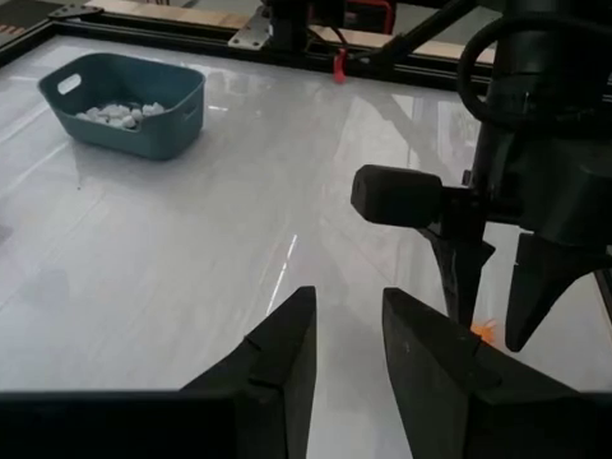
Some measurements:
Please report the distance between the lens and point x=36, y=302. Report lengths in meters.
Estimated at 0.303 meters.

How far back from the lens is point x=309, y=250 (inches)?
Roughly 13.8 inches.

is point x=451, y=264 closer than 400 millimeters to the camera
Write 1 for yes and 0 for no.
1

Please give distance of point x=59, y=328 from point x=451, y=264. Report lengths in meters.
Roughly 0.266 meters in a straight line.

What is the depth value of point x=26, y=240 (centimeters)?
Roughly 34.5 centimeters from the viewpoint.

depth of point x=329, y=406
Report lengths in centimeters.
It's 25.9 centimeters away.

